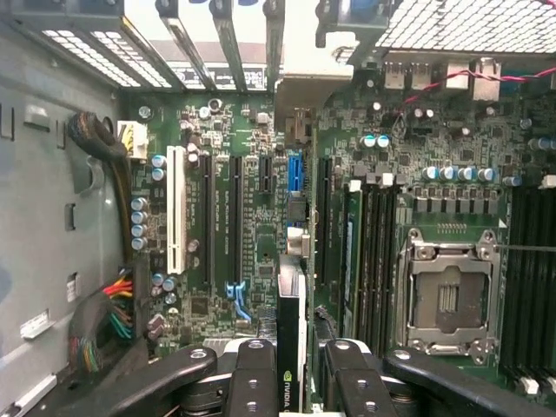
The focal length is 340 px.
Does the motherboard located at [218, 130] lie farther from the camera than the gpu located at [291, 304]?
yes

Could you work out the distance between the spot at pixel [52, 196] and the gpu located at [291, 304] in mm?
130

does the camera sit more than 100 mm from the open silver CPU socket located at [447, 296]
yes

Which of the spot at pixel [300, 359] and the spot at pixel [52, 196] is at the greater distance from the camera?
spot at pixel [52, 196]

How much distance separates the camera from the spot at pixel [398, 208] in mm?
246

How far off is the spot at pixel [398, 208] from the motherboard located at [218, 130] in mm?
139

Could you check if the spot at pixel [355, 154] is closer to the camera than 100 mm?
no

